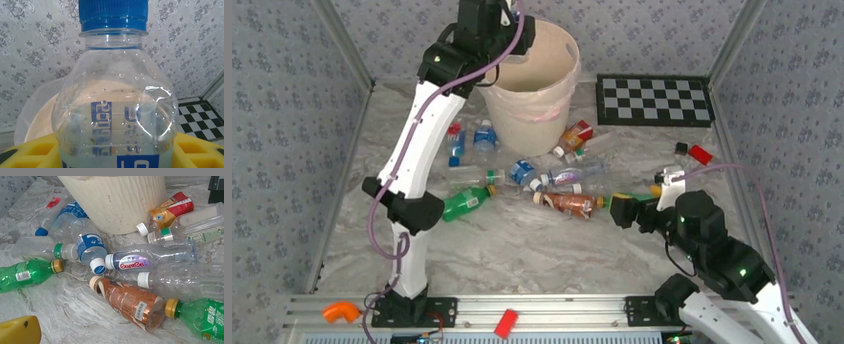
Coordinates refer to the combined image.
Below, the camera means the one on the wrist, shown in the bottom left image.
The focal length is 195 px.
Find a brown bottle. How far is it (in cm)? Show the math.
Pixel: (130, 302)
Edges: (118, 312), (135, 286)
Size in pixels = √((135 − 118)² + (312 − 286)²) = 31 px
Actual size ≈ 5.1 cm
Depth = focal length × actual size ÷ size in pixels = 195 × 5.1 ÷ 31 = 32.1 cm
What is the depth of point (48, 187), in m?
0.780
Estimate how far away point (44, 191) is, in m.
0.770
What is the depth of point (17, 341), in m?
0.077
